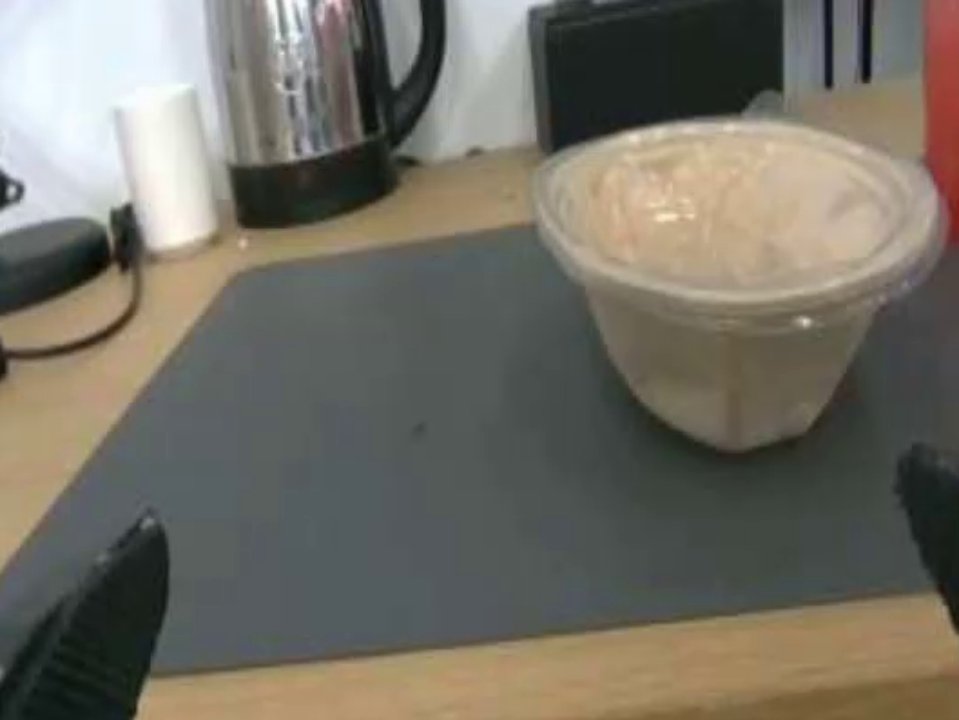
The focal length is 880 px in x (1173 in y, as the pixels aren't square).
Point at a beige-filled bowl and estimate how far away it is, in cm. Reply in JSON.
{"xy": [736, 247], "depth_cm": 42.5}
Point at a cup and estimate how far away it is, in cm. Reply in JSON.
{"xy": [162, 138], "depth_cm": 71.3}
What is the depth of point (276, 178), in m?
0.75
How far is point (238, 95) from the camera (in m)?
0.74
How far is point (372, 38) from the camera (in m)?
0.77
